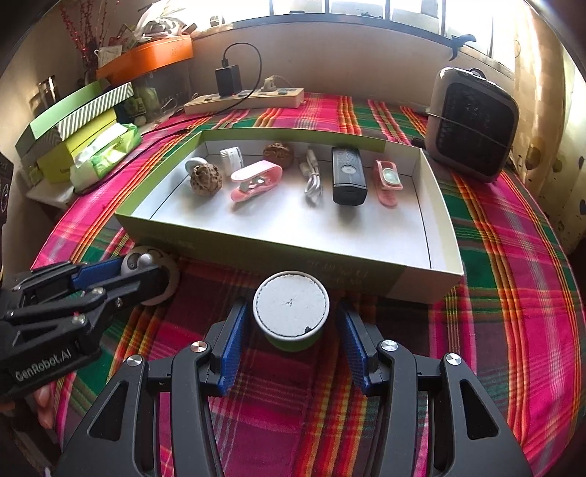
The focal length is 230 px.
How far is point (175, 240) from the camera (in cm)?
13.4
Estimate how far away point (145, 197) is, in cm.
16.7
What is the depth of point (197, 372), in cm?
6.3
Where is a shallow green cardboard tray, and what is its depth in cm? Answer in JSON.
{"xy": [435, 273], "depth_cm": 9.8}
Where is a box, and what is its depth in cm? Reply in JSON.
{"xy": [435, 219], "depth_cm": 14.1}
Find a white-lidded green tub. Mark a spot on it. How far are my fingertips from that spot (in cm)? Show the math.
Where the fingertips would meet: at (293, 308), depth ≈ 12.9 cm
White-lidded green tub: at (290, 310), depth ≈ 9.6 cm
Forward = object depth - fingertip depth = 9.6 - 12.9 = -3.3 cm
Right of the fingertips ≈ -0.1 cm
Down from the fingertips ≈ -0.8 cm
Total distance = sqrt(forward^2 + right^2 + down^2) = sqrt((-3.3)^2 + (-0.1)^2 + (-0.8)^2) = 3.4 cm
